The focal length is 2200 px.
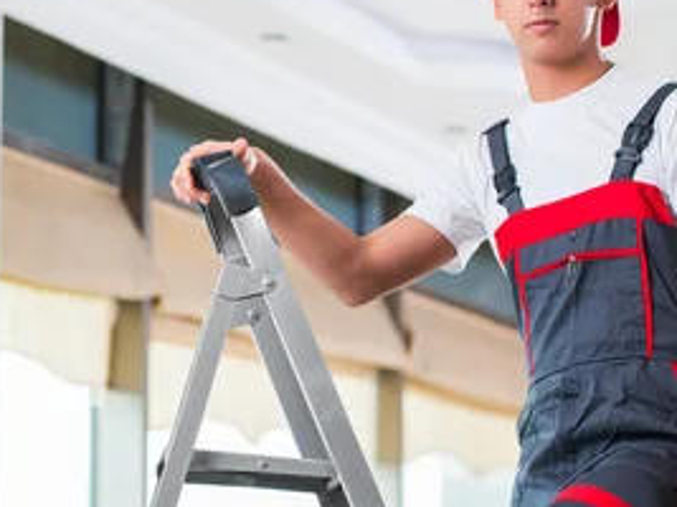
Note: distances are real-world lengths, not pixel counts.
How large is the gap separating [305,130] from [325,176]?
565 mm

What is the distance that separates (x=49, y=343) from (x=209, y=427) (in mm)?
967

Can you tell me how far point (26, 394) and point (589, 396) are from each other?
336cm

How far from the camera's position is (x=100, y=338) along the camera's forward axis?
5658 mm

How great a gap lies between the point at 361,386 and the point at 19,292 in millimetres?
2195

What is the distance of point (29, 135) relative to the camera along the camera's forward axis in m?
5.44

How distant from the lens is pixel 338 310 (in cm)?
700

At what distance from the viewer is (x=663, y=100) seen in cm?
231

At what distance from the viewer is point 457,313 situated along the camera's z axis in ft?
26.1

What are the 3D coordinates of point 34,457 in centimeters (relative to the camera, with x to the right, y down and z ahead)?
(-76, 51, 544)

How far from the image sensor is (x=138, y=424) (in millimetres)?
5722

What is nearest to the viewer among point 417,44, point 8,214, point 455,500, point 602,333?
point 602,333

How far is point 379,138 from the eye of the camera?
6878 millimetres

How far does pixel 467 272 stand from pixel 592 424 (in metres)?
5.92

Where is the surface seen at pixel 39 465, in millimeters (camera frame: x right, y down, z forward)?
(-749, 531, 5464)

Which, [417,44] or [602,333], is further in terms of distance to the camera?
[417,44]

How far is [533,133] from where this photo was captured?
2.37 meters

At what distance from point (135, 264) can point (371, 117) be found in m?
1.25

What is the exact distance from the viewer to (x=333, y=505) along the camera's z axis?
2.39m

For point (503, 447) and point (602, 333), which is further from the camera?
point (503, 447)

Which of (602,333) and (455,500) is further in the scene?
(455,500)

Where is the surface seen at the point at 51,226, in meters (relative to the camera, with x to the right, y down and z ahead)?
(-0.71, -0.07, 5.41)

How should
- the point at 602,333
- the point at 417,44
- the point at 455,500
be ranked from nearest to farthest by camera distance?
the point at 602,333, the point at 417,44, the point at 455,500
